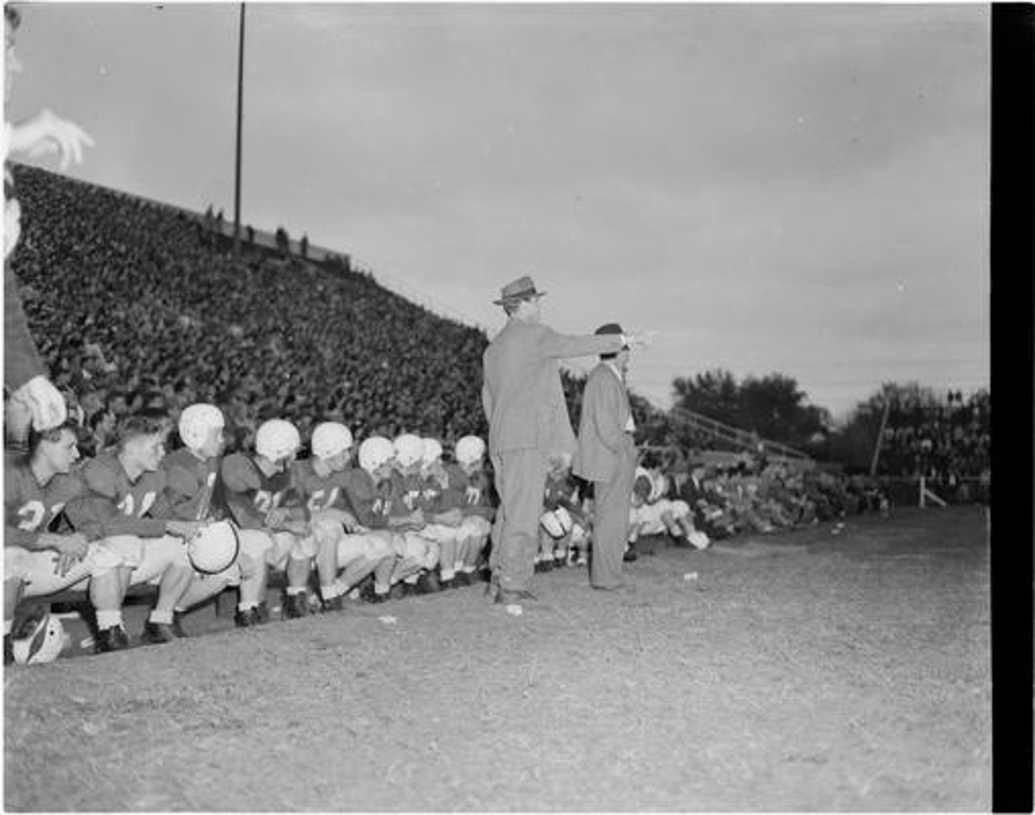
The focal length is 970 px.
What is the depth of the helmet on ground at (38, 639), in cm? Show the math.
Opposite edges: (13, 640), (69, 640)
True size ≈ 27.7 cm
Apparent size = 69 - 13 = 56 px
Depth = focal length × true size / apparent size = 970 × 27.7 / 56 = 479.8 cm
